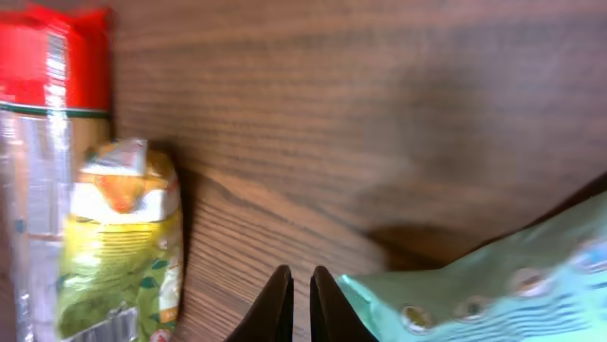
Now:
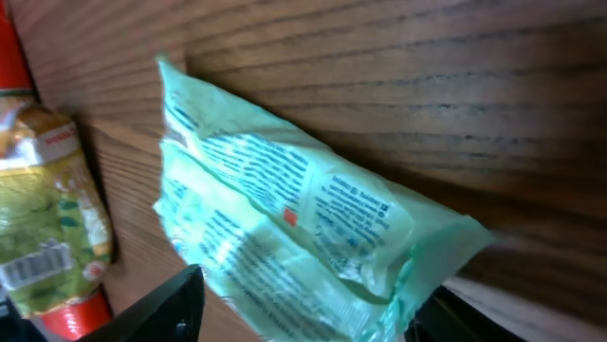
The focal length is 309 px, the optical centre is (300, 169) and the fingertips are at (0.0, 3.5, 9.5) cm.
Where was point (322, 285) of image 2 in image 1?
out of view
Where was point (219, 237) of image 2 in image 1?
out of view
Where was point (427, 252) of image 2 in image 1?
out of view
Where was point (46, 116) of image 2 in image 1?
[163, 159]
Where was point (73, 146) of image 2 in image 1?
[178, 196]
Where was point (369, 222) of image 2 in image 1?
out of view
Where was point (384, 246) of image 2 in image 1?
out of view
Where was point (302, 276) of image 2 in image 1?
out of view
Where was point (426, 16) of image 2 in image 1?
out of view
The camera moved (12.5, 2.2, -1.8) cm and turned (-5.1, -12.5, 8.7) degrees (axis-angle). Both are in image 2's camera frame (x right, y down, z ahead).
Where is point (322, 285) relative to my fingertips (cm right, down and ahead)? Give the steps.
In image 1: out of view, so can't triangulate
Depth by eye ≈ 9.5 cm
Right of the camera = (x - centre x) × depth / focal length = (322 - 300) × 9.5 / 309 = 0.7 cm
Down from the camera = (y - centre y) × depth / focal length = (285 - 169) × 9.5 / 309 = 3.6 cm
Offset = (right, down, depth) - fingertips = (0.7, 3.6, 9.5) - (0.0, 3.5, 9.5) = (0.7, 0.1, 0.0) cm
Would closing now pinch that exact spot? yes
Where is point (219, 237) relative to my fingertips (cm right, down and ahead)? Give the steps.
In image 1: out of view, so can't triangulate
Depth by eye ≈ 11.2 cm
Right of the camera = (x - centre x) × depth / focal length = (219 - 300) × 11.2 / 309 = -2.9 cm
Down from the camera = (y - centre y) × depth / focal length = (237 - 169) × 11.2 / 309 = 2.5 cm
Offset = (right, down, depth) - fingertips = (-2.9, 2.5, 11.2) - (0.0, 3.5, 9.5) = (-2.9, -1.0, 1.7) cm
Would closing now pinch that exact spot? no
